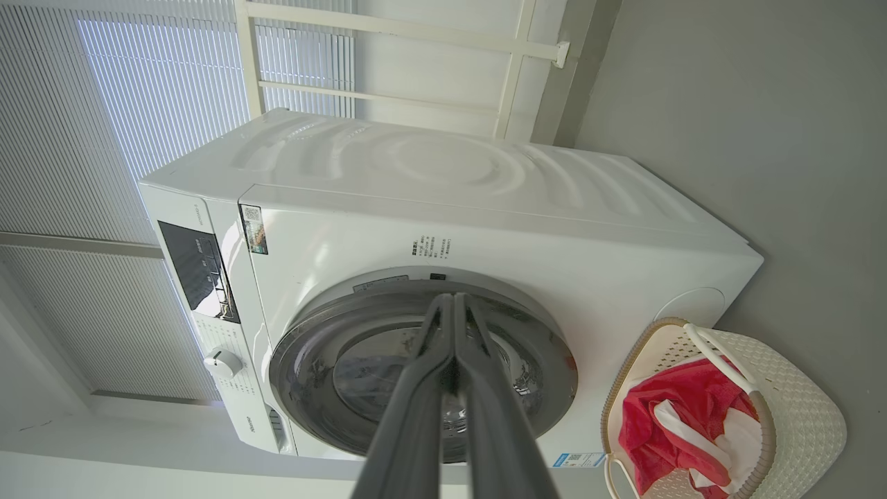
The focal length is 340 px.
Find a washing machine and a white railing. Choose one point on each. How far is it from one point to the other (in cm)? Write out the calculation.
Washing machine: at (330, 219), depth ≈ 40.3 cm
White railing: at (515, 46), depth ≈ 101.4 cm
Offset across the image ≈ 67.3 cm
Depth offset = 101.4 − 40.3 = 61.1 cm
Distance = √(offset across the image² + depth offset²) = √(67.3² + 61.1²) = 90.9 cm
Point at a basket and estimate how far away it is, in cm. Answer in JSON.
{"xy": [799, 414], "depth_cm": 31.9}
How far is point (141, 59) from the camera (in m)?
1.082
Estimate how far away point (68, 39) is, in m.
1.041
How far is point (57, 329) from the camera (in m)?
1.626
